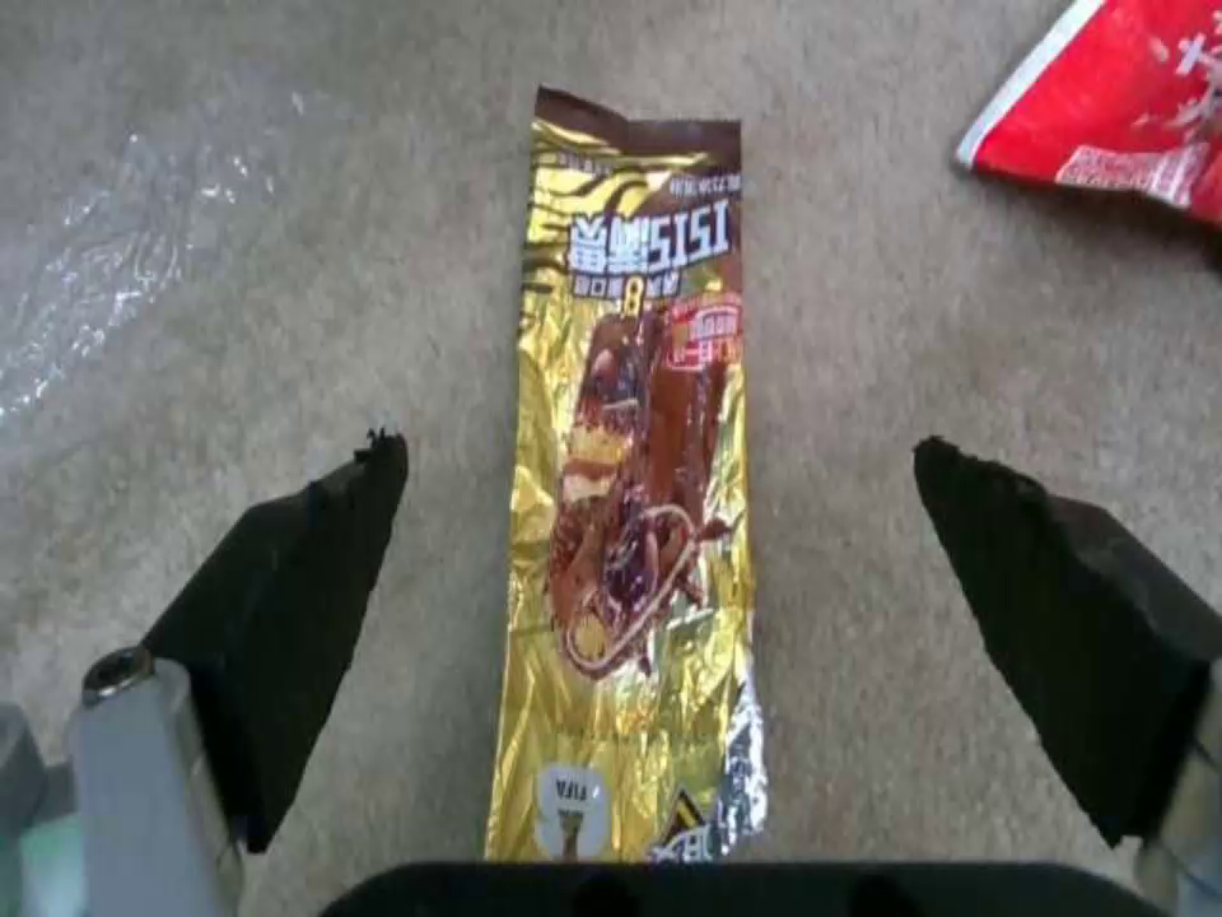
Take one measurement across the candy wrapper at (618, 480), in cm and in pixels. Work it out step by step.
Physical span ≈ 7.0 cm
Endpoints: (514, 474), (744, 488)
Span in the image = √((744 − 514)² + (488 − 474)²) = 230 px
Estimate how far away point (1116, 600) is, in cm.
7.7
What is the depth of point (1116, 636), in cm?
7.7
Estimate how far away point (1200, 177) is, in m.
0.208
